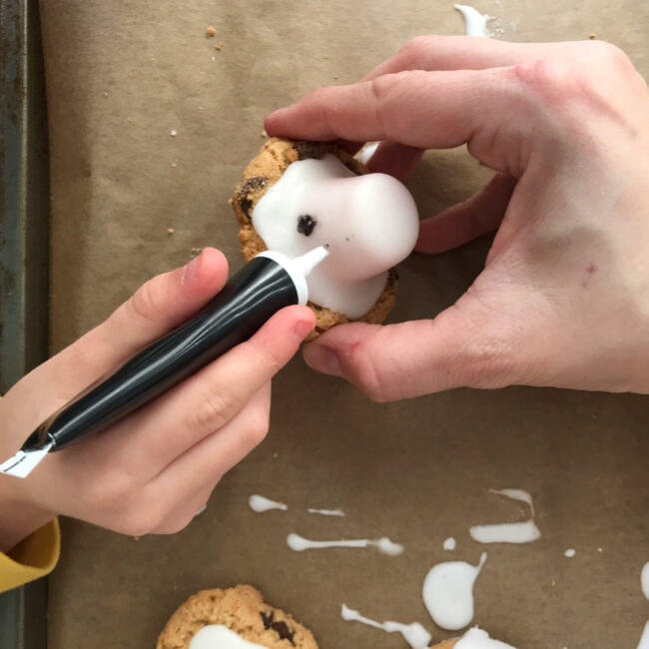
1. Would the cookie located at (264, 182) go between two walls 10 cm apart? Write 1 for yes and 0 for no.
1
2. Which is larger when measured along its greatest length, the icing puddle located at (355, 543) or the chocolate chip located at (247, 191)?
the icing puddle
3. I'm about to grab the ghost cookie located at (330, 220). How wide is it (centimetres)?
5.7 cm
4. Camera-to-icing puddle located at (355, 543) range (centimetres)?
31.5 cm
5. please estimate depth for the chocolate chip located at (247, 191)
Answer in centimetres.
27.4 cm
